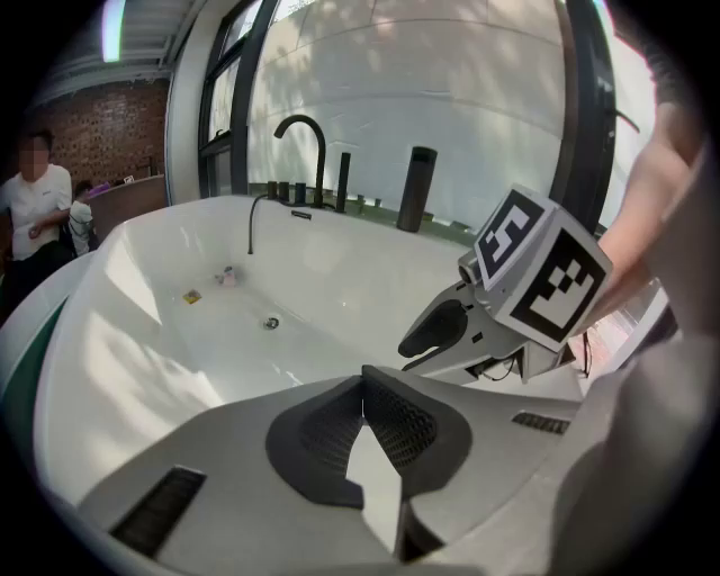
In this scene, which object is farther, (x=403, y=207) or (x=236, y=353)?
(x=236, y=353)

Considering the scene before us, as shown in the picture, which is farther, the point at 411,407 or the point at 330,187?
the point at 330,187

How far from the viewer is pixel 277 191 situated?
64.3cm

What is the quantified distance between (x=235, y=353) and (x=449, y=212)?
2.820 ft

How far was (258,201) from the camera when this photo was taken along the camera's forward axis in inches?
25.79

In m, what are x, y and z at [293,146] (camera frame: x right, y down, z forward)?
(-0.326, -0.670, 0.642)

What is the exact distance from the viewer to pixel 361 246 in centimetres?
48.0

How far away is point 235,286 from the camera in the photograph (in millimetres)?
779

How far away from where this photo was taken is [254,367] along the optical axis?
18.35 inches

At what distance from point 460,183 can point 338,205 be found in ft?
1.287

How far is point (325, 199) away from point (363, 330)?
483mm

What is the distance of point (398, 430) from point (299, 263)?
61.5cm

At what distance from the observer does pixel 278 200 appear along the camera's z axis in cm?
60.2

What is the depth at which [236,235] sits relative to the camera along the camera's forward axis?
77.8cm

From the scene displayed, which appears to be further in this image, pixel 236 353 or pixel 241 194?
pixel 241 194

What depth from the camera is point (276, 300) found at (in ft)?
2.382

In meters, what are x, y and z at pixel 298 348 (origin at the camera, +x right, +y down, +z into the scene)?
(-0.221, 0.218, 0.560)

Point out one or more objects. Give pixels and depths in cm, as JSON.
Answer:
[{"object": "dark cylinder", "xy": [415, 188], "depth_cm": 37.1}, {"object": "black arched faucet", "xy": [322, 156], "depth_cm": 46.9}]
